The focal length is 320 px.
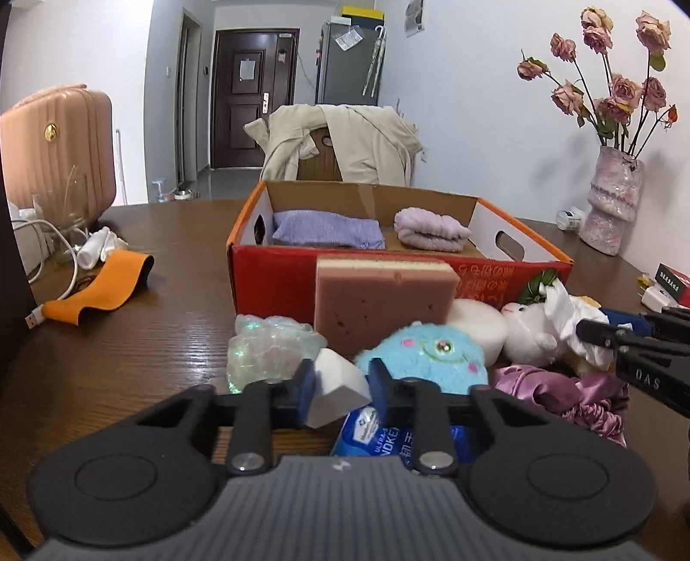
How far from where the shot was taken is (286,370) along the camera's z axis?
166mm

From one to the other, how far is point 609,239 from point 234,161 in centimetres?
459.6

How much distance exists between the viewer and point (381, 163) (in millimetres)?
1036

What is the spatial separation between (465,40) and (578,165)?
0.95 metres

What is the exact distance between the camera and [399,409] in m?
0.09

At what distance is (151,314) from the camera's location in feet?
0.83

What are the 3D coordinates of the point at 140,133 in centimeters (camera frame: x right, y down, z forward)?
(-163.4, -118.7, 200.9)

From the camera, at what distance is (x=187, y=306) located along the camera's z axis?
0.894 ft

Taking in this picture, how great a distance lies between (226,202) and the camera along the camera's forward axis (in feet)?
1.79

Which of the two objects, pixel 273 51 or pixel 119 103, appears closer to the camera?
pixel 119 103

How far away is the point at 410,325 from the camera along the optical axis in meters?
0.23

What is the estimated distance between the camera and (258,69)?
12.049ft

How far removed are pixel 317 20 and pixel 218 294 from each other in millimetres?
4724

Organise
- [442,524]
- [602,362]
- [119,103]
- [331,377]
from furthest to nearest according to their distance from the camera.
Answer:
1. [119,103]
2. [602,362]
3. [331,377]
4. [442,524]

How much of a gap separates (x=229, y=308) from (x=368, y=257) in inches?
5.35

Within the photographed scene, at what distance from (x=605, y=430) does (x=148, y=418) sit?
0.776 feet

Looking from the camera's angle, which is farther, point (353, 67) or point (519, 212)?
point (353, 67)

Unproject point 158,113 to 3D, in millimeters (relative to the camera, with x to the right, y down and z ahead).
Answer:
(-1658, -1506, 2253)

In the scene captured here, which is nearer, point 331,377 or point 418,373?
point 331,377

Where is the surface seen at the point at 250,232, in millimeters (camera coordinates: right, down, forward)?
(-88, -45, 291)

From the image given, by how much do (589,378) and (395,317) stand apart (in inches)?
5.87

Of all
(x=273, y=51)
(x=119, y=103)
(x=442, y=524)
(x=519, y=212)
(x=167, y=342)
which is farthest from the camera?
(x=273, y=51)

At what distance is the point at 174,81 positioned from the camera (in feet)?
8.00
